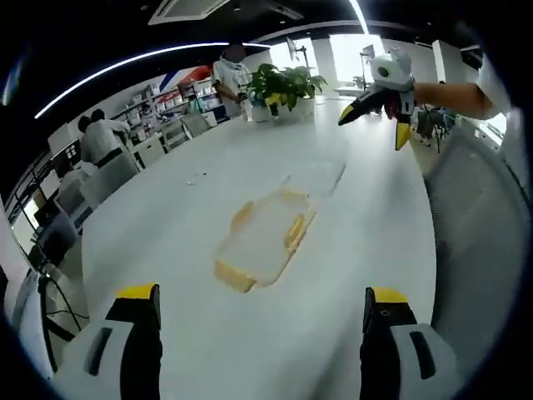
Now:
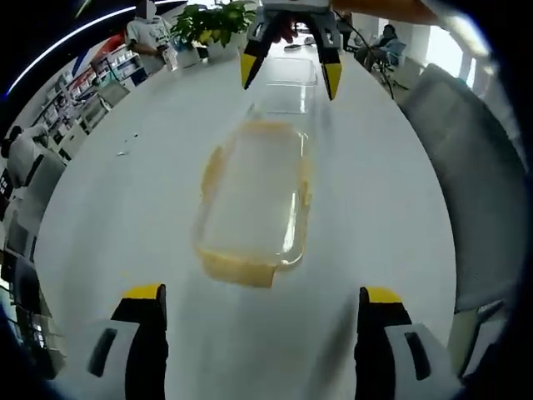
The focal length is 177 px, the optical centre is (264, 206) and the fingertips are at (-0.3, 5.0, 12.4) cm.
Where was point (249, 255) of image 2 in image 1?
[244, 270]
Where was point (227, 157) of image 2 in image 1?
[257, 209]
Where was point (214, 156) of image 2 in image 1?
[246, 206]
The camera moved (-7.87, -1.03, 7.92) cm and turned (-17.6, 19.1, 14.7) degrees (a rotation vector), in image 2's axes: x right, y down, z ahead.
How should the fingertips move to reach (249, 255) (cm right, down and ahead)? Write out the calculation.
In image 1: (244, 270)
Lens distortion: small
Without the rotation = (244, 270) rotated by (17.6, -19.1, -14.7) degrees = (194, 227)
Disparity in x = 194 - 249 = -55 px
Pixels from centre = 194 - 264 = -70 px
Depth = (focal length × move right - pixels from centre × move ahead) / disparity = (177 × (-7.87) - (-70) × 7.92) / (-55) = (-1392.99 - (-554.4)) / (-55) = -838.59 / (-55) = 15.2 cm
Right of the camera = (x - centre x) × depth / focal length = (249 - 264) × 15.2 / 177 = -1.3 cm
Down from the camera = (y - centre y) × depth / focal length = (255 - 206) × 15.2 / 177 = 4.2 cm
From the fingertips = (right, down, depth) - fingertips = (-1.3, 4.2, 15.2) - (-0.3, 5.0, 12.4) = (-1.0, -0.8, 2.8) cm
Would closing now pinch that exact spot? no
